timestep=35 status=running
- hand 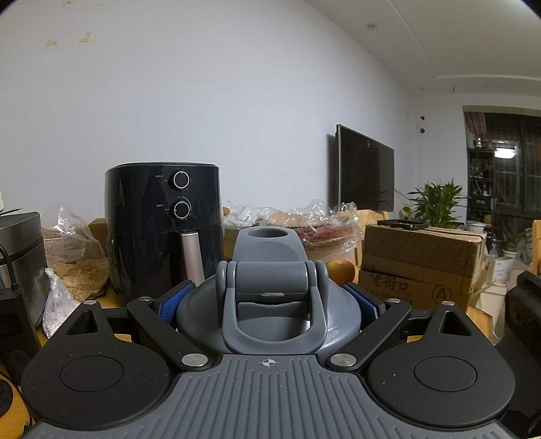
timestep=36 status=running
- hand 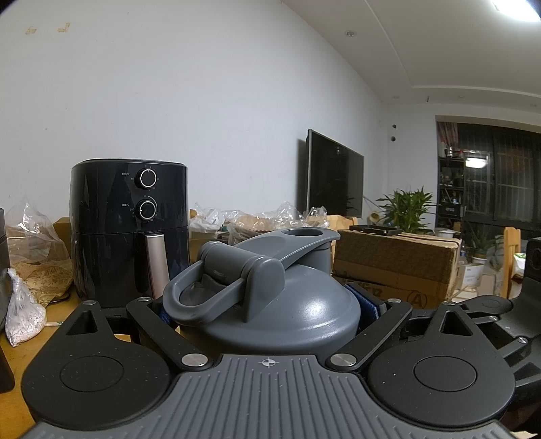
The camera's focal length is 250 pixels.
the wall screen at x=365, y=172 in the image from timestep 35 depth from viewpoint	66 inches
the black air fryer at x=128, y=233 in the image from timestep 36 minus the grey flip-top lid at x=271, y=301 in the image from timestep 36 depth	12 inches
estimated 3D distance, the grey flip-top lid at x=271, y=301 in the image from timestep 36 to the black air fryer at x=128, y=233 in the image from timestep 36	16 inches
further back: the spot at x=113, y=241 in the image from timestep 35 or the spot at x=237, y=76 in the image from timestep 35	the spot at x=237, y=76 in the image from timestep 35
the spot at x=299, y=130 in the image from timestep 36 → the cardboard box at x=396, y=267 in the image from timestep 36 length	52 inches
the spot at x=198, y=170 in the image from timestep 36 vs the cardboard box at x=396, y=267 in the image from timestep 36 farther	the spot at x=198, y=170 in the image from timestep 36
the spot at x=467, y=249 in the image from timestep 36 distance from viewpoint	102 inches
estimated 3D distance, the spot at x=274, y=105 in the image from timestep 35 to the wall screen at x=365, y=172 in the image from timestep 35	34 inches
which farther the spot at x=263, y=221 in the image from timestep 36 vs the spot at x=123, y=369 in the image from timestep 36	the spot at x=263, y=221 in the image from timestep 36
